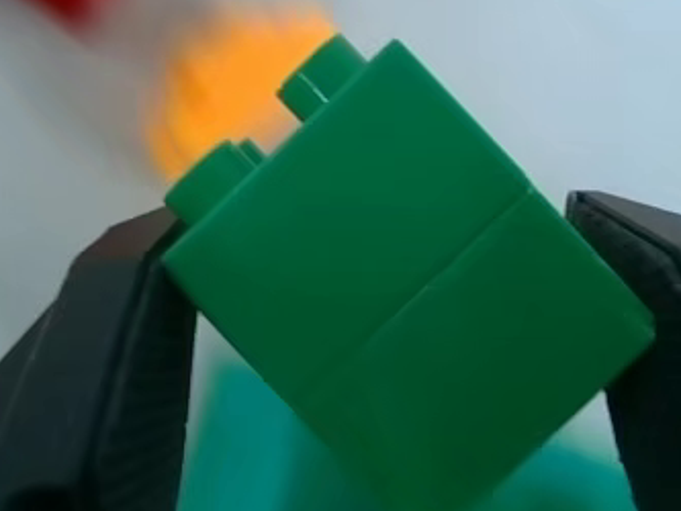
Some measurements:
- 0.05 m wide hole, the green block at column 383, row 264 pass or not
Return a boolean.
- true
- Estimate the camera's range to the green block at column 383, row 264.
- 8.0 cm
